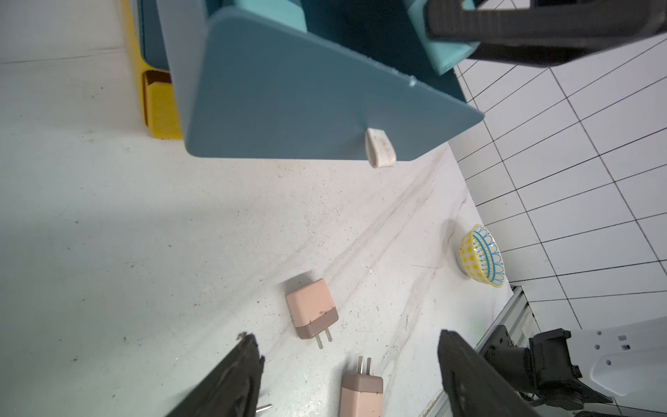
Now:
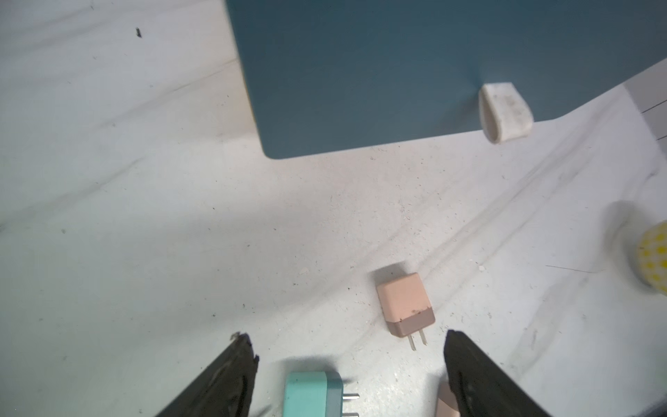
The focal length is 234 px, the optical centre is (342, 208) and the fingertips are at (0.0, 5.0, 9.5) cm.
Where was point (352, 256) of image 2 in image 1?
[261, 270]
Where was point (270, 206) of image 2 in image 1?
[164, 220]
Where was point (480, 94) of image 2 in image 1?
[366, 134]
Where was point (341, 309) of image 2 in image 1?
[250, 324]
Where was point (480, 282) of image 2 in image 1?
[370, 282]
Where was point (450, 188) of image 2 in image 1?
[346, 206]
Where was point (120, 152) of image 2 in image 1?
out of view
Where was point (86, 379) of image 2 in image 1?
out of view
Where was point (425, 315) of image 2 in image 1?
[330, 314]
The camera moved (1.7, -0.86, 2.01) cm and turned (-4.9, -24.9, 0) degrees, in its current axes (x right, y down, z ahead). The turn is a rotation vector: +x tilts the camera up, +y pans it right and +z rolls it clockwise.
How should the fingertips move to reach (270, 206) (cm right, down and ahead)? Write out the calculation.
In image 1: (164, 220)
Lens distortion: small
With the camera's turn undone = (164, 220) rotated by (4.9, 24.9, 0) degrees = (291, 199)
Parallax in x = 291 - 270 = 21 px
Pixels from centre = 291 - 342 = -51 px
Depth = (focal length × move right - pixels from centre × move ahead) / parallax = (234 × 1.7 - (-51) × 2.01) / 21 = (397.8 - (-102.51)) / 21 = 500.31 / 21 = 23.8 cm
Right of the camera = (x - centre x) × depth / focal length = (270 - 342) × 23.8 / 234 = -7.3 cm
Down from the camera = (y - centre y) × depth / focal length = (206 - 208) × 23.8 / 234 = -0.2 cm
From the fingertips = (right, down, depth) - fingertips = (-7.3, -0.2, 23.8) - (0.0, 5.0, 9.5) = (-7.3, -5.2, 14.3) cm
If I closed now, would that point be between the fingertips? no
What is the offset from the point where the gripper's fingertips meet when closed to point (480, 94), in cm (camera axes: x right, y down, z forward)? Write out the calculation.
In image 1: (366, 134)
Lens distortion: small, but non-square pixels can throw off triangulation
Estimated depth ≈ 9.1 cm
Right of the camera ≈ 5.3 cm
Down from the camera ≈ -4.1 cm
From the fingertips = (right, down, depth) - fingertips = (5.3, -4.1, 9.1) - (0.0, 5.0, 9.5) = (5.3, -9.1, -0.4) cm
If I closed now, would that point be between the fingertips? no
